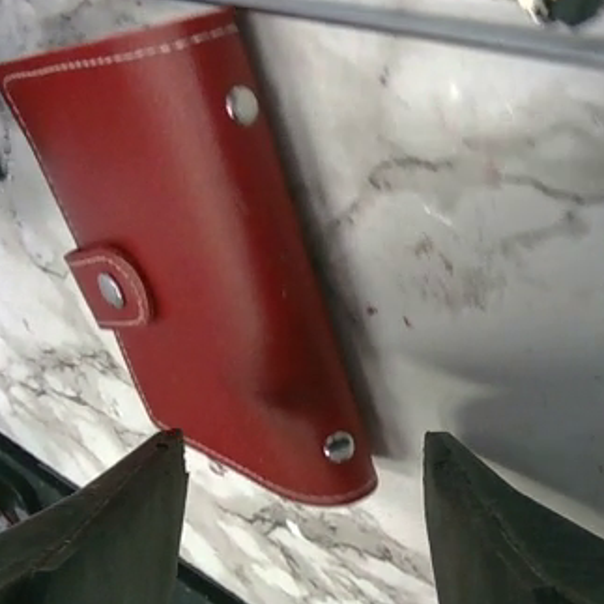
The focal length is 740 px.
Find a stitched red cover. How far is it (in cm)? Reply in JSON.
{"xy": [169, 191], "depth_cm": 14.2}
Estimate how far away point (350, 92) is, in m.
0.123
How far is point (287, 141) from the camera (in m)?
0.140
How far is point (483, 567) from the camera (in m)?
0.094
